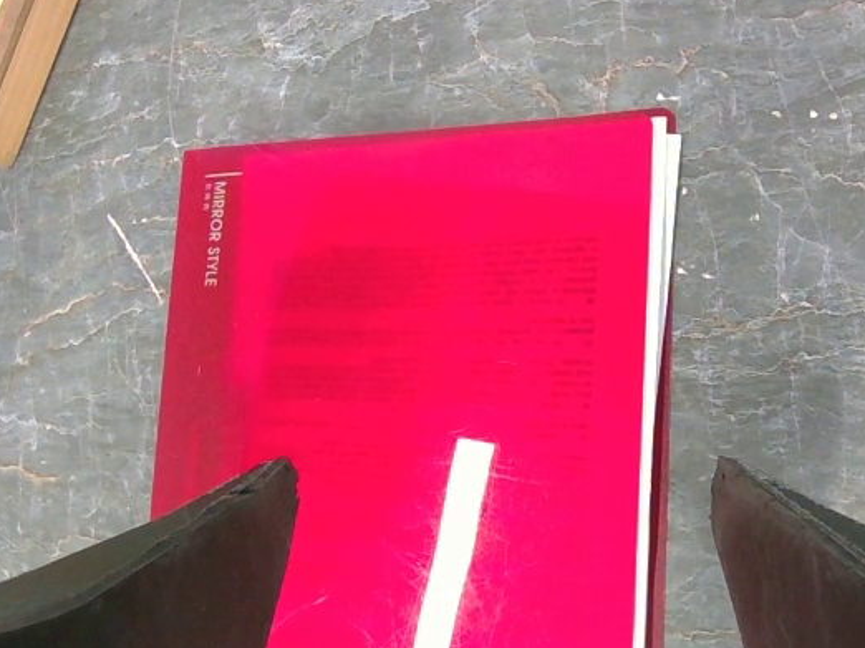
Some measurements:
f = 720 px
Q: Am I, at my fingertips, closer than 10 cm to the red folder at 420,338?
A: No
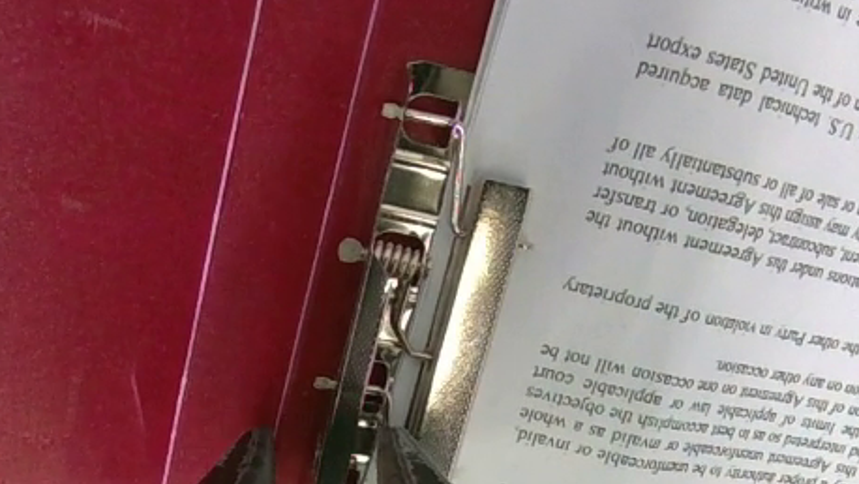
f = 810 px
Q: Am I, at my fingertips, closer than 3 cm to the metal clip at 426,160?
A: No
